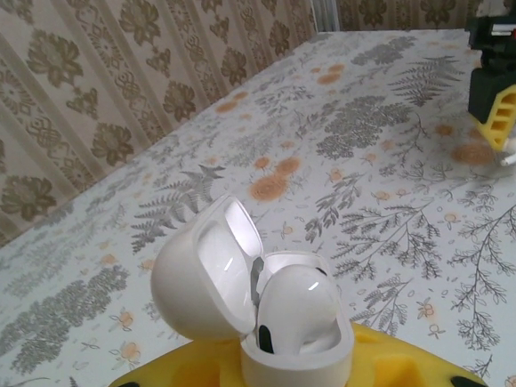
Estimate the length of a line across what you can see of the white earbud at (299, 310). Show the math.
True span ≈ 1.5 cm
Opposite edges: (258, 310), (338, 310)
Apparent span = 338 - 258 = 80 px
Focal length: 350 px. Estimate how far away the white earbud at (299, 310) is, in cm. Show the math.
Distance from the camera = focal length × true span / apparent span = 350 × 1.5 / 80 = 6.6 cm
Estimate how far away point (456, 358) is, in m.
0.219
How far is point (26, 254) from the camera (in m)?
0.426
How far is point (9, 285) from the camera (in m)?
0.389
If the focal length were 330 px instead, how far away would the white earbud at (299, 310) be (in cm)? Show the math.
Distance from the camera = focal length × true span / apparent span = 330 × 1.5 / 80 = 6.2 cm
